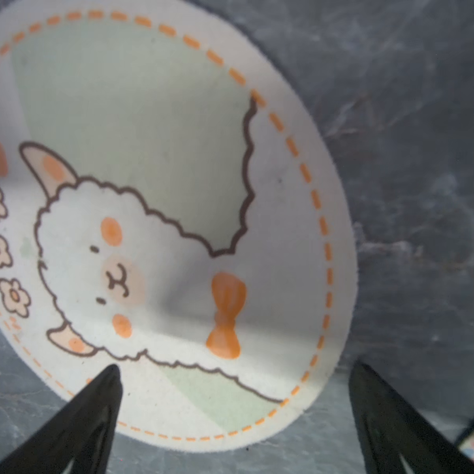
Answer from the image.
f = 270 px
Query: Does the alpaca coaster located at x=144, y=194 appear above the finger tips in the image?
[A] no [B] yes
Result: B
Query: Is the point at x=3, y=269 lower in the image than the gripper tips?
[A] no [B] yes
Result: A
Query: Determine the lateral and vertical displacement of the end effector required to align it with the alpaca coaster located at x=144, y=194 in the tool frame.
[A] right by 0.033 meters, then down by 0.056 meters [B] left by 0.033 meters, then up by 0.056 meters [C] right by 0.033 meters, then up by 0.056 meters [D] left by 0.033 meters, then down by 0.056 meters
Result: B
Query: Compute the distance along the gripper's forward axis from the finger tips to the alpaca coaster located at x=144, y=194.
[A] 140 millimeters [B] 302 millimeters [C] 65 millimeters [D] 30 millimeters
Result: D
